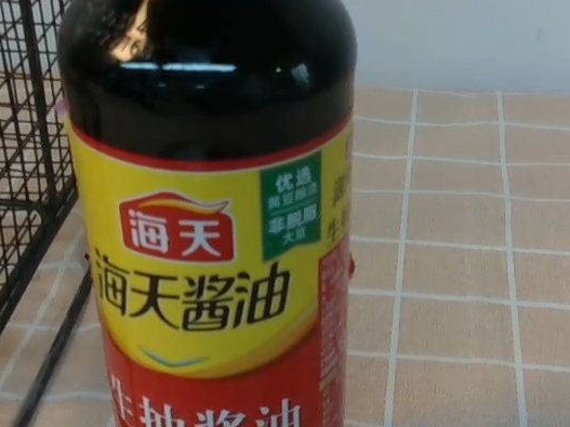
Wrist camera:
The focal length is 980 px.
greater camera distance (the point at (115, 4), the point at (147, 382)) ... point at (147, 382)
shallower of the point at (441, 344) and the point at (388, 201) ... point at (441, 344)
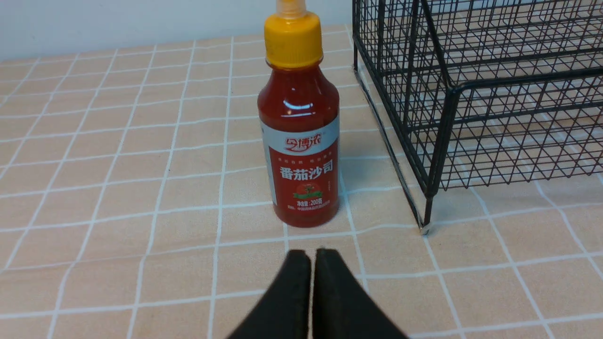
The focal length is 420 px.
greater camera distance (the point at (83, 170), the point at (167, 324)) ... point at (83, 170)
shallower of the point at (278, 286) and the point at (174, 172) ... point at (278, 286)
